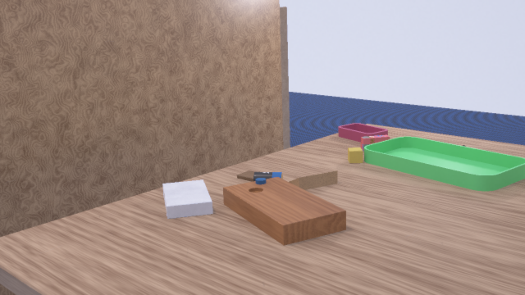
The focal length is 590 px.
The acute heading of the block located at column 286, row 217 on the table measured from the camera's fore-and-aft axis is 27°.
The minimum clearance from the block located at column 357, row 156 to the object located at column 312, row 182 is 10 cm.
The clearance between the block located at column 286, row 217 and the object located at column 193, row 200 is 2 cm.
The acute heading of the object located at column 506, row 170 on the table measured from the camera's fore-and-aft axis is 38°.
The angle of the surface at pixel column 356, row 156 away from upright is 0°.
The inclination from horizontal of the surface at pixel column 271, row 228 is 90°.
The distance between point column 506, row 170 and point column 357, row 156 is 29 cm.
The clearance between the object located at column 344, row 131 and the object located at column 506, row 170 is 8 cm.
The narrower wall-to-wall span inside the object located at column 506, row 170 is 15 cm.
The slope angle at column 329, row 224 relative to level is 90°.
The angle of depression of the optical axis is 14°.
